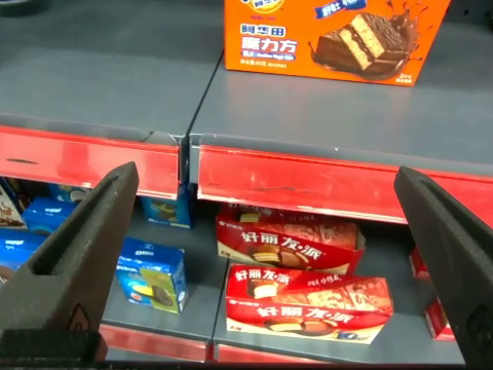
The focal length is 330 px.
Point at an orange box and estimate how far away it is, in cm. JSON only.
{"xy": [350, 40], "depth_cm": 24.8}
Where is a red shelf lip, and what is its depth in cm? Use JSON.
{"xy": [24, 153], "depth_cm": 23.3}
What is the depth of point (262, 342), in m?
0.484
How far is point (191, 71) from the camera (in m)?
0.282
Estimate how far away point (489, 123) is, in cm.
23.3
